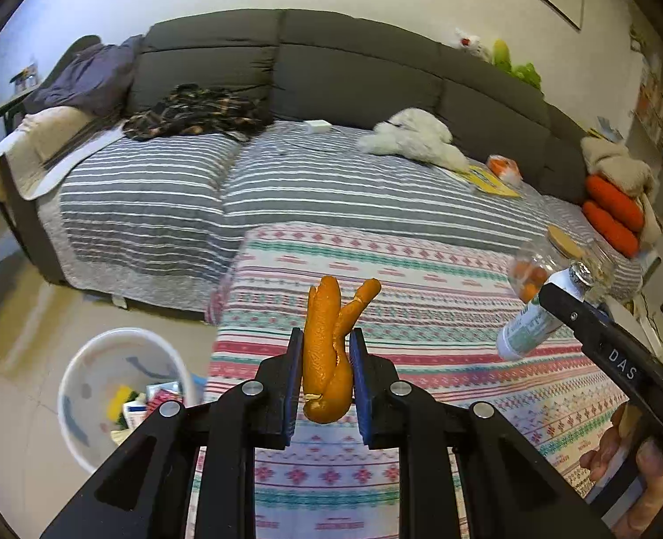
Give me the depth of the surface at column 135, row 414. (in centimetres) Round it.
It's about 23 cm away.
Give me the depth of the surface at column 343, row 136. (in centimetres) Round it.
It's about 69 cm away.
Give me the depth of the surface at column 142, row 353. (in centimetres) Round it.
It's about 27 cm away.
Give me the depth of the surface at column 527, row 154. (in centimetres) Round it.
It's about 83 cm away.
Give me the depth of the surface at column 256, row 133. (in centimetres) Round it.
It's about 65 cm away.
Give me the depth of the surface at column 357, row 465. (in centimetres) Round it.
It's about 19 cm away.
